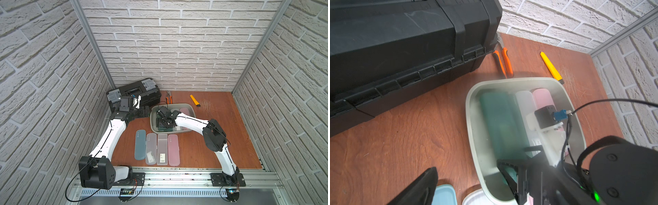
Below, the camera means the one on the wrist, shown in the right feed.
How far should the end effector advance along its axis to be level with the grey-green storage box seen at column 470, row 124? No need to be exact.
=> About 5 in
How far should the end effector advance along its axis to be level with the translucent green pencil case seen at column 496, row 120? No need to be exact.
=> About 8 in
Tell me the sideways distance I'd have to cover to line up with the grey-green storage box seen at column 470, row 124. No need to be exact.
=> Left: 2 in
